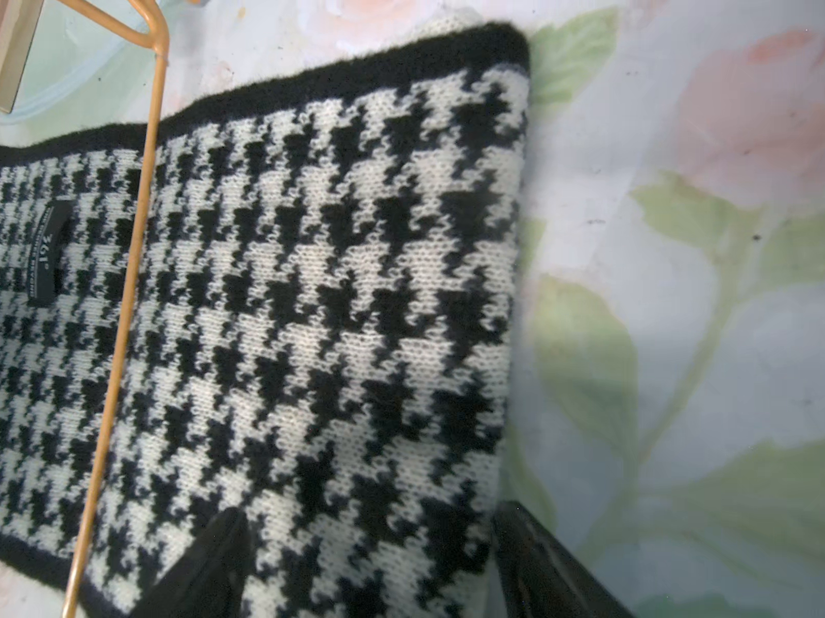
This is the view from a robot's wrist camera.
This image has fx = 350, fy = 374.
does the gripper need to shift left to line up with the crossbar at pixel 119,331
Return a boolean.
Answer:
True
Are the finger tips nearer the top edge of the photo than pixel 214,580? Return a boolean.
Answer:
True
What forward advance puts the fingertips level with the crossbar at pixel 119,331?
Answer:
About 7.8 centimetres
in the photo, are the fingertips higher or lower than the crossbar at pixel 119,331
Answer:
Lower
